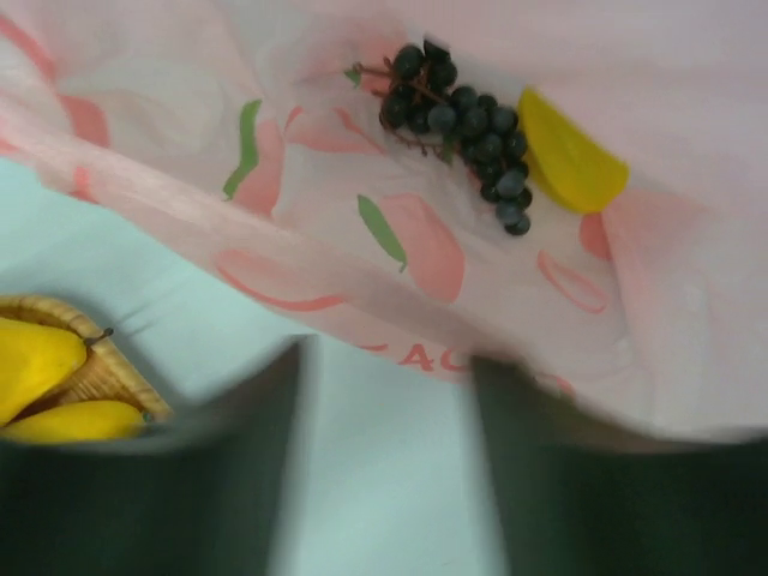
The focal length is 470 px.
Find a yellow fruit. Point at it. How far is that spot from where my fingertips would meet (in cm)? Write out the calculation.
Where the fingertips would meet: pixel (385, 344), depth ≈ 14.9 cm
Yellow fruit: pixel (575, 166), depth ≈ 31.7 cm
Ahead = object depth − fingertip depth = 31.7 − 14.9 = 16.8 cm
Right of the fingertips ≈ 12.7 cm
Down from the fingertips ≈ -10.2 cm
Distance = √(ahead² + right² + down²) = √(16.8² + 12.7² + (-10.2)²) = 23.4 cm
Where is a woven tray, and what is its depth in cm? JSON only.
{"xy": [90, 376], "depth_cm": 28.4}
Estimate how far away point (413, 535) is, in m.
0.312
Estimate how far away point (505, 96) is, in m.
0.350
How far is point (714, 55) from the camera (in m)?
0.378
